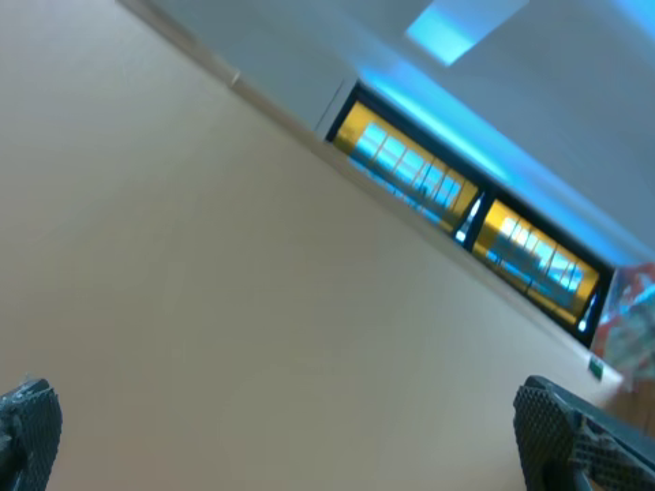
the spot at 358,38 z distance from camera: 2.01 m
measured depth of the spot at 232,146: 0.71 m
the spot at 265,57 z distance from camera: 2.17 m
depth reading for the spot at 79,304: 0.60 m
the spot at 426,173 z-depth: 2.64 m
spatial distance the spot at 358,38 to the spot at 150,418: 1.87 m
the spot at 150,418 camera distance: 0.62 m
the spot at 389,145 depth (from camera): 2.57 m
